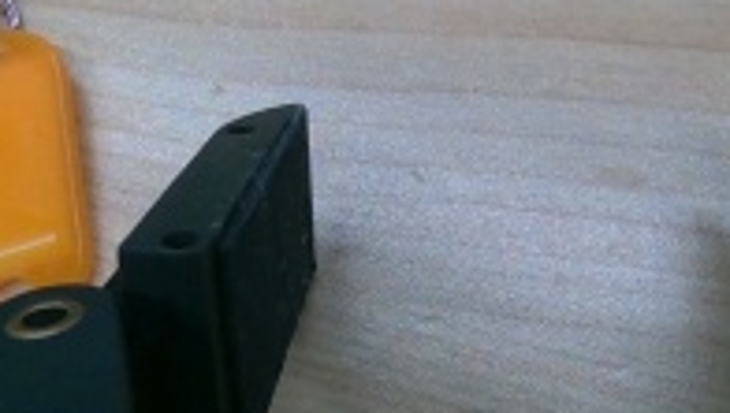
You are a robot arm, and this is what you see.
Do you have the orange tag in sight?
Yes
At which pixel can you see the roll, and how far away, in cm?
No roll in view, so I can't say.
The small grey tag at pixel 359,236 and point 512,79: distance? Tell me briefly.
I can't tell, because I don't see any small grey tag.
